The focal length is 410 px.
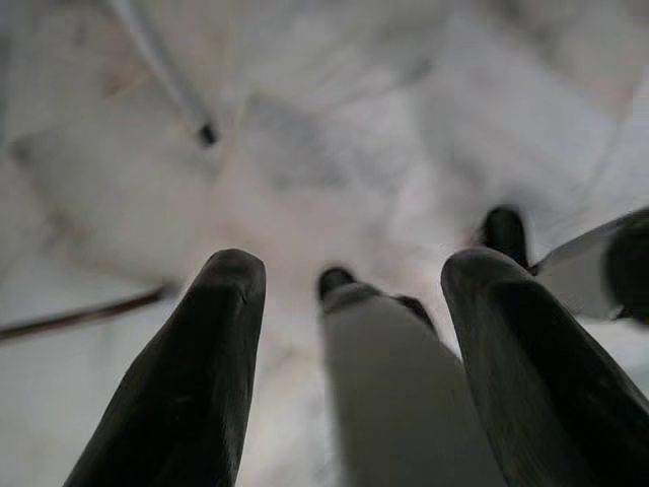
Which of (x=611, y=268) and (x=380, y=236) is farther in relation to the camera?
(x=380, y=236)

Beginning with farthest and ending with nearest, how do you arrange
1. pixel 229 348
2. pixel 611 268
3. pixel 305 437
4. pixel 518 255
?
pixel 305 437 → pixel 518 255 → pixel 611 268 → pixel 229 348

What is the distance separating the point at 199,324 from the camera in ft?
0.218

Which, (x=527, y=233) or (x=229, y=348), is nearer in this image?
(x=229, y=348)

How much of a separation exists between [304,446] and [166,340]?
686mm

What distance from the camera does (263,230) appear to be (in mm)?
642

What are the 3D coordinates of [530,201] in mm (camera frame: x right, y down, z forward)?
(319, -67, 646)

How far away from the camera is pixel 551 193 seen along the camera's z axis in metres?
0.646

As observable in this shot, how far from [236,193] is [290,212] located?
88 millimetres

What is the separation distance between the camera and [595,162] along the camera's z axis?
646 mm

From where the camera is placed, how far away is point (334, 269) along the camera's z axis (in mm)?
647

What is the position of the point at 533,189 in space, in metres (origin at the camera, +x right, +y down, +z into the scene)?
(0.323, -0.086, 0.645)

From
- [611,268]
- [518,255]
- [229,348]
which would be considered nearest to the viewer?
[229,348]

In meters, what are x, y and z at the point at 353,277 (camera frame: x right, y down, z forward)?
(0.038, 0.053, 0.646)

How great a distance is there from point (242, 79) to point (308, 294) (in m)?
0.346

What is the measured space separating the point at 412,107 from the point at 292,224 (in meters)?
0.259

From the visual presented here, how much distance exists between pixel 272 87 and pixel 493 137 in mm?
350

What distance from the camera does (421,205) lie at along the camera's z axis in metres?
0.644

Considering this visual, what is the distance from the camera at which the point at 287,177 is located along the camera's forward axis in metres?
0.637

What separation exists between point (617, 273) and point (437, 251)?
12.56 inches

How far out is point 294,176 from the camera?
0.637m

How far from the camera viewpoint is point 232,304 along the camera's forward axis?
0.237 feet
